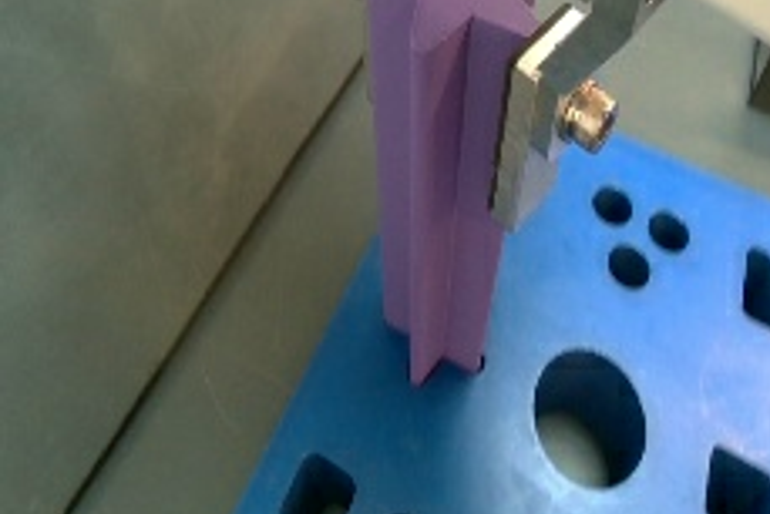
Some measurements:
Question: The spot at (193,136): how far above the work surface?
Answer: 4.6 centimetres

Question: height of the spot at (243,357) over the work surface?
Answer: 0.0 centimetres

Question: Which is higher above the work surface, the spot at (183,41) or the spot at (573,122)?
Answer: the spot at (573,122)

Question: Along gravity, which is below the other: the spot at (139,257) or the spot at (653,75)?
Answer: the spot at (653,75)

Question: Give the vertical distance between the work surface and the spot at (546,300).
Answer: 5.0 centimetres

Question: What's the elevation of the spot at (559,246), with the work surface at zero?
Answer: 5.0 centimetres

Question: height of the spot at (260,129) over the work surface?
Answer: 2.4 centimetres

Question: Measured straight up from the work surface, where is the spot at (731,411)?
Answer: 5.0 centimetres

